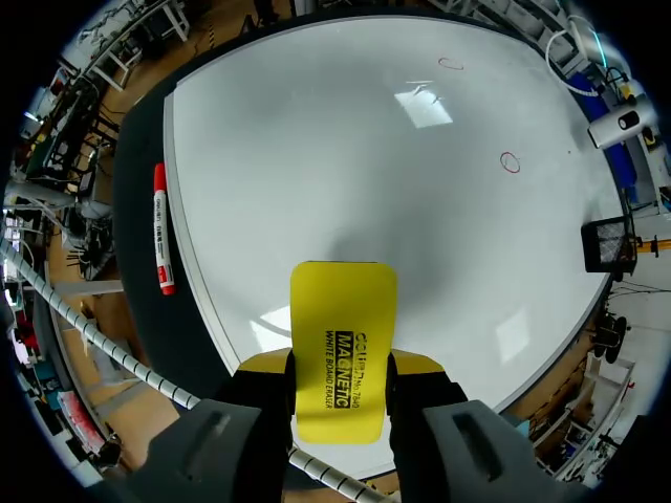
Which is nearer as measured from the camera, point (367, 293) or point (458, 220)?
point (367, 293)

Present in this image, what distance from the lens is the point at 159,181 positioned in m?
0.172

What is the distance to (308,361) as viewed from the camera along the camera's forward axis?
91mm

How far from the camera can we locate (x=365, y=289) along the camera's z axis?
0.094 metres

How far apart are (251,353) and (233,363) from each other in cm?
2.3

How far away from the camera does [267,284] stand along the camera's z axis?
0.171m

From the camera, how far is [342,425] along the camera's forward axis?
3.48 inches

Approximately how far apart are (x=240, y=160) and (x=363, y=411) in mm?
213

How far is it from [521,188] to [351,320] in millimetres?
240

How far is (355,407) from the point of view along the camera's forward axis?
0.293 ft

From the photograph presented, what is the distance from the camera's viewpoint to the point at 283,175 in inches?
6.91

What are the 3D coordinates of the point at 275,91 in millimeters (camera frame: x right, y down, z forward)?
(-70, -176, 180)

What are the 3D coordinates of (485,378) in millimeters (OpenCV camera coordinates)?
(153, 129, 169)

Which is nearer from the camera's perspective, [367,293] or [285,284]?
[367,293]

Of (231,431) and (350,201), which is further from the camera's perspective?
(350,201)

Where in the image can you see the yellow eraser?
(344, 346)

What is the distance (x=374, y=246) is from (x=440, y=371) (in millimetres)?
114

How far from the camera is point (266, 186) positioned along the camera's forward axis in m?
0.175
